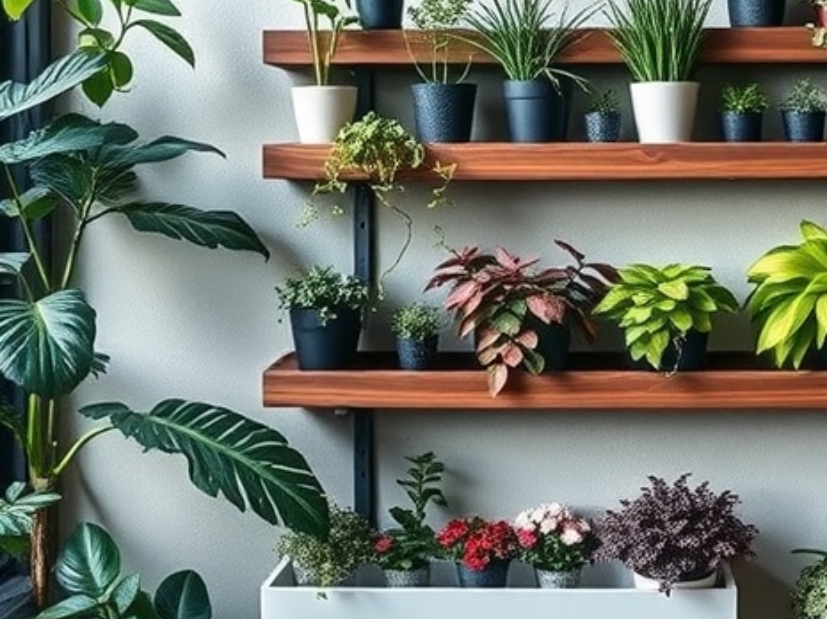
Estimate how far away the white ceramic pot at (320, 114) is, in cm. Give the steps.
Opposite edges: (293, 112), (356, 112)
True span ≈ 11.6 cm
Apparent span = 356 - 293 = 63 px
Focal length ≈ 1600 px
Distance from the camera = focal length * true span / apparent span = 1600 * 11.6 / 63 = 294.6 cm
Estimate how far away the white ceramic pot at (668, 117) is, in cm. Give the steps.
Opposite edges: (630, 95), (698, 95)
True span ≈ 12.4 cm
Apparent span = 698 - 630 = 68 px
Distance from the camera = focal length * true span / apparent span = 1600 * 12.4 / 68 = 291.8 cm
